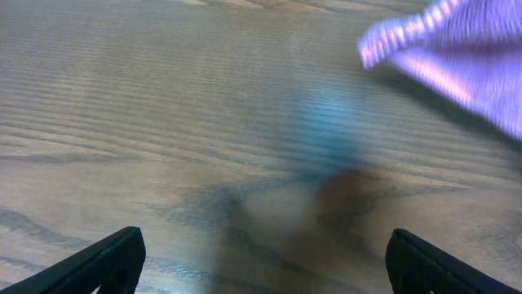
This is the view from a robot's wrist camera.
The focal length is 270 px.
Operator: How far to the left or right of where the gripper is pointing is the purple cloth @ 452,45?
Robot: right: 6.7 in
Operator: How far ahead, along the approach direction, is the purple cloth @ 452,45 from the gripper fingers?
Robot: 7.2 in
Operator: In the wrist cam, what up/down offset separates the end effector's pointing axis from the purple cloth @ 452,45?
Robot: up: 2.0 in
